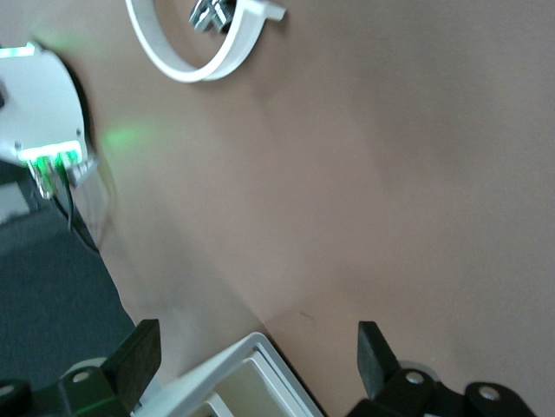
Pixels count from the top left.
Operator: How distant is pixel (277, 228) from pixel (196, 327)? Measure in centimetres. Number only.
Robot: 27.6
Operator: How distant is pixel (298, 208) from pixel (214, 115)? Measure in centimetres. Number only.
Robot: 12.4
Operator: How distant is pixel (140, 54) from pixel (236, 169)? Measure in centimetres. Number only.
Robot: 17.4
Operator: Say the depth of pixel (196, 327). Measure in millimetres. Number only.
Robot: 514
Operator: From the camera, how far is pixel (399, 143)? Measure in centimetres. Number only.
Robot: 22.4
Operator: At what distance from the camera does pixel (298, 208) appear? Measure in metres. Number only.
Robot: 0.300
